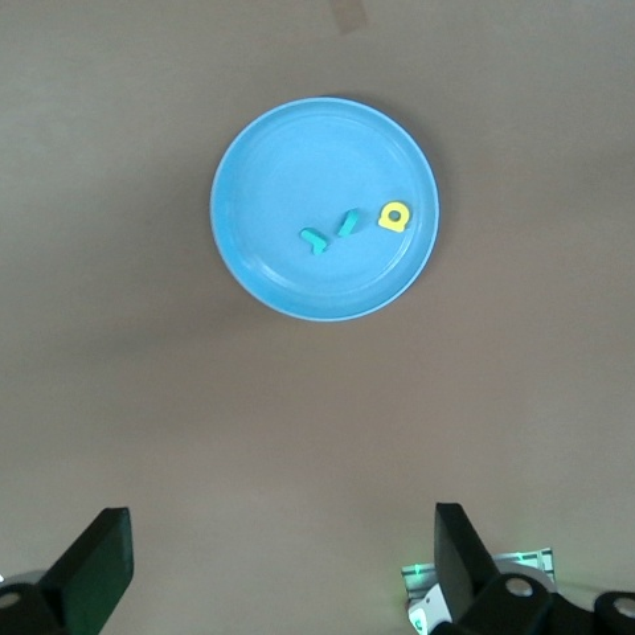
Along the gripper's pointing direction, the blue plate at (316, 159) lies ahead of the fingertips by 0.29 m.
In the gripper's own frame, the blue plate's up/down displacement from the approach line is 0.18 m up.
